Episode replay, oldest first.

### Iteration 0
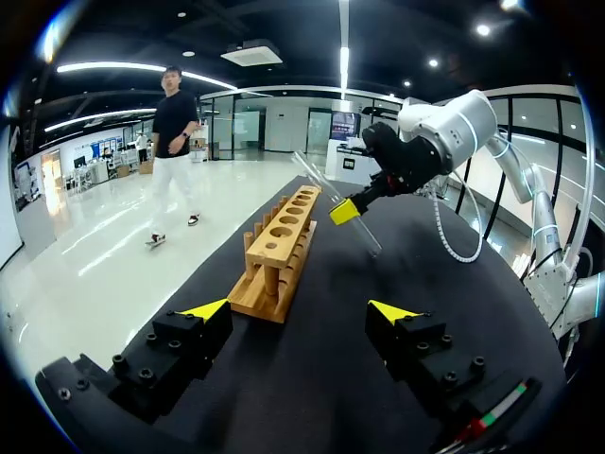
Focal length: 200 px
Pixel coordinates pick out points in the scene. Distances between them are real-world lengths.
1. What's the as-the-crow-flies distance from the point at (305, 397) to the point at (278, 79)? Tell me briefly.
It comes to 605.2 cm.
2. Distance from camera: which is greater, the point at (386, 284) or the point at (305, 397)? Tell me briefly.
The point at (386, 284).

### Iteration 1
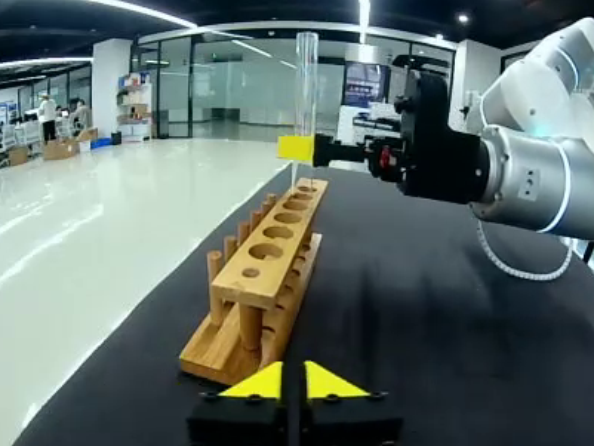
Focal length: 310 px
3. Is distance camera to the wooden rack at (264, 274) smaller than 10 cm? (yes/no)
No
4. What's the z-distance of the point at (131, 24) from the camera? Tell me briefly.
The point at (131, 24) sits about 437.2 cm away.
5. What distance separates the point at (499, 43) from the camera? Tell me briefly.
The camera is 384.2 cm from the point at (499, 43).
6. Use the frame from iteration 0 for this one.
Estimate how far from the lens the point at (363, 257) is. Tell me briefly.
It's roughly 33.2 cm from the lens.
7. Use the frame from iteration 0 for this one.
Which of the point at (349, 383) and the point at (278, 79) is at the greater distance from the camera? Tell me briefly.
It's the point at (278, 79).
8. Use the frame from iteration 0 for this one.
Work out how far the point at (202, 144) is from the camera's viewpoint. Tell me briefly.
508.7 cm or so.
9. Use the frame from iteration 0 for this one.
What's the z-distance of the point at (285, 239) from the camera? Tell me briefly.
I'd say 18.8 cm.
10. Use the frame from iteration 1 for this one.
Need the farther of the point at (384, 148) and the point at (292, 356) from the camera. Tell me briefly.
The point at (384, 148) is deeper.
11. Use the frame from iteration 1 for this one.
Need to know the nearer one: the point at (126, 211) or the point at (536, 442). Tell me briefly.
It looks like the point at (536, 442) is nearer.
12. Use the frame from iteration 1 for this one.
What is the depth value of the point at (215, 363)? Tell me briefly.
About 19.4 cm from the camera.
